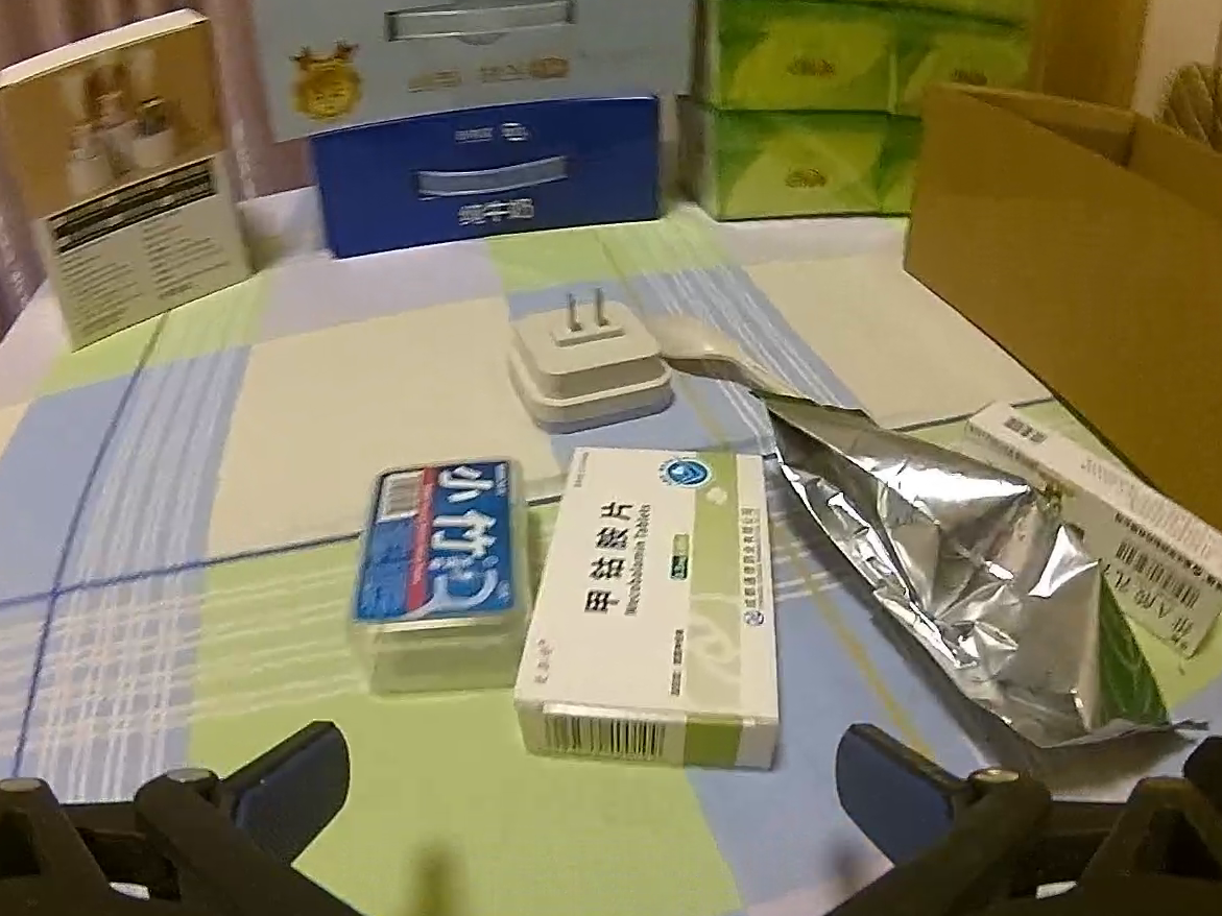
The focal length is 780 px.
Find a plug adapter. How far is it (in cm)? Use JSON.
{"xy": [586, 363], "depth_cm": 31.7}
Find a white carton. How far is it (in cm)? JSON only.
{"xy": [650, 646], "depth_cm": 21.5}
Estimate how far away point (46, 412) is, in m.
0.354
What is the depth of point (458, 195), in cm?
45.9
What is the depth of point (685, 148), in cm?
51.0
